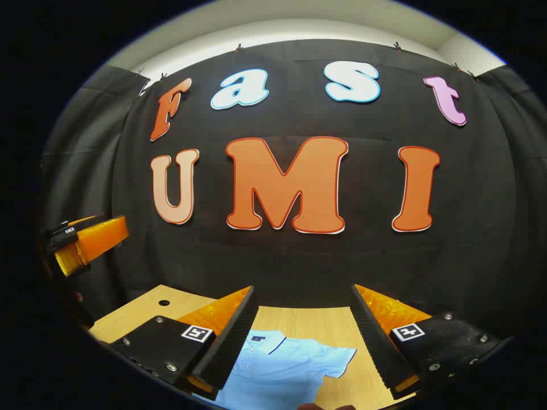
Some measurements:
(1) For this image, determine the depth of pixel (254, 173).
Solution: 529mm
(2) What's the camera depth reading for pixel (333, 106)?
Solution: 480mm
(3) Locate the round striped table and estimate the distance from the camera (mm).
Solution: No round striped table in view
